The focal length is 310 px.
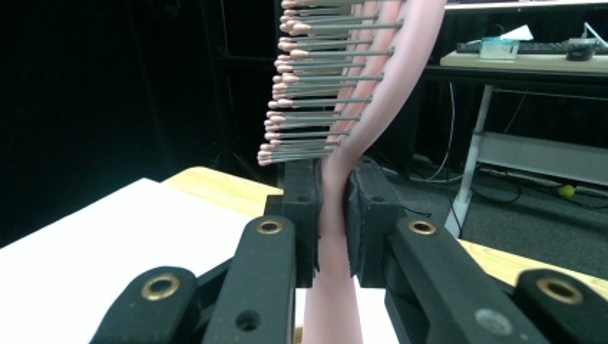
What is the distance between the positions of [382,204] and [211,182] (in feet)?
1.514

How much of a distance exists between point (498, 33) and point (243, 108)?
3.653ft

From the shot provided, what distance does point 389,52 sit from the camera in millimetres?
76

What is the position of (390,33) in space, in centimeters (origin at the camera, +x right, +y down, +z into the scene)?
(2.1, -3.4, 7.6)

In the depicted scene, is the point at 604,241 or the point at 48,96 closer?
the point at 48,96

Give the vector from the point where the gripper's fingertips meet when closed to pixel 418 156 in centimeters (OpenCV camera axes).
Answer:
(64.2, -9.0, 165.7)

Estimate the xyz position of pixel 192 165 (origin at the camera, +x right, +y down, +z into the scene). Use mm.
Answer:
(-510, -28, 1437)

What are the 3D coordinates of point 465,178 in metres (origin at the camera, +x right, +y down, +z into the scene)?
(0.771, 0.032, 1.479)

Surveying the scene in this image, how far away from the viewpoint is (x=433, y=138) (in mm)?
1615

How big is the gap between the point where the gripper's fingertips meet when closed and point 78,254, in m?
0.350

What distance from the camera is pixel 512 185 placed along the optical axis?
173.3cm

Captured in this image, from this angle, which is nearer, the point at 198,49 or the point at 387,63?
the point at 387,63

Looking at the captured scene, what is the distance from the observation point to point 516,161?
1385 millimetres

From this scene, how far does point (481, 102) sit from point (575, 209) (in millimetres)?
739

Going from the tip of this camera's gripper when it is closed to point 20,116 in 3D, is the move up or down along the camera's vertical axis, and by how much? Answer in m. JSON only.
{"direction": "up", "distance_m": 0.161}

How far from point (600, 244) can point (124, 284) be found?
1753 mm

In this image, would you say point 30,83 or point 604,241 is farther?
point 604,241

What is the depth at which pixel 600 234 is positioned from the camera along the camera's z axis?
4.467ft

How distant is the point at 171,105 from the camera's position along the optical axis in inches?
49.76

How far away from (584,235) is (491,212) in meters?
0.359

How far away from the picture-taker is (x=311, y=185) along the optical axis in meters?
0.087

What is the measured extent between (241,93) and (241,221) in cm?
107.0

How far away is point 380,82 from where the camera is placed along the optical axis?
0.263 feet

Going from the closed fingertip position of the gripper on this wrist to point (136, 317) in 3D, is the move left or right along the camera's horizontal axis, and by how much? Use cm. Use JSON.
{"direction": "left", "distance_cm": 3.6}

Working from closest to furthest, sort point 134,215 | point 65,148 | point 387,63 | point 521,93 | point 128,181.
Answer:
point 387,63 → point 134,215 → point 65,148 → point 128,181 → point 521,93

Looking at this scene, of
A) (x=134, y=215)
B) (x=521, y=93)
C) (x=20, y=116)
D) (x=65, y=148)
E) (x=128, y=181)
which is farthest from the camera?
(x=521, y=93)

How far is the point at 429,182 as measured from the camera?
176.5cm
